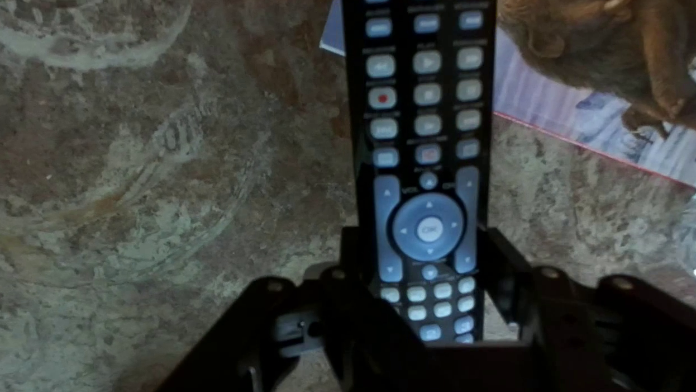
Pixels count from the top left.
Distance of the magazine located at (x=597, y=67) from the lens? (in cm)
19.5
Distance of the marbled tabletop located at (x=156, y=163) from the lens? (in cm)
20.1
Distance of the remote control located at (x=426, y=134) from the lens? (in cm)
13.6
Distance of the point at (x=179, y=325) from the lens? (in cm)
22.5
Distance of the point at (x=173, y=203) from the lens? (in cm)
20.7
Distance of the point at (x=449, y=135) from the lens? (in cm)
13.7
